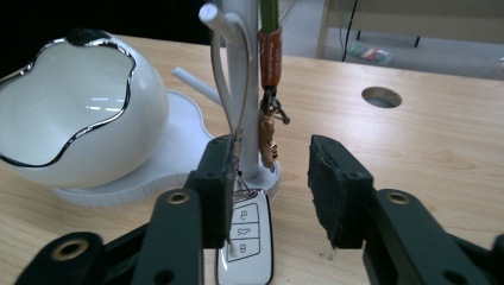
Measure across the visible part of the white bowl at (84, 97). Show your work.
Real span ≈ 12.1 cm
Opposite edges: (83, 30), (83, 187)
Span in pixels = 187 - 30 = 157 px
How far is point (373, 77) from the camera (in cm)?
37.0
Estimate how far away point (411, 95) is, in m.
0.34
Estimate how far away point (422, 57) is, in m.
1.78
